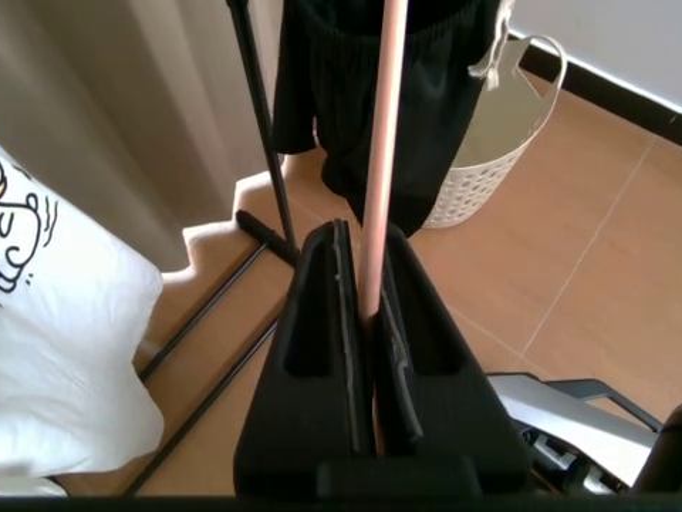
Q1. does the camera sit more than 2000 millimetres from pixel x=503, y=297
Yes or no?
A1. No.

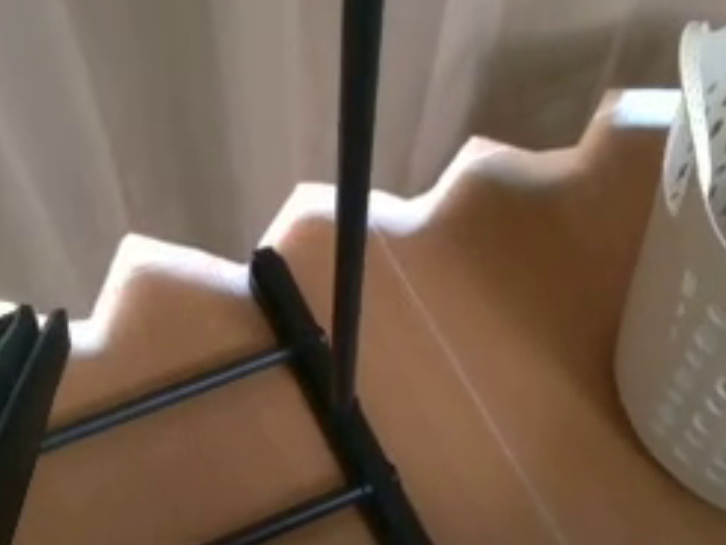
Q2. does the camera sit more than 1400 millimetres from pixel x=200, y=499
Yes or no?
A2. No.

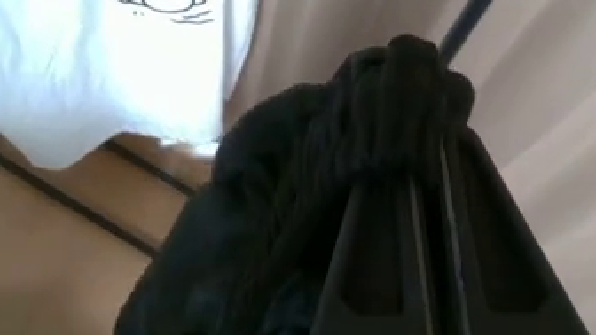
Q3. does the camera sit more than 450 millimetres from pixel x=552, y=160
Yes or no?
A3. Yes.

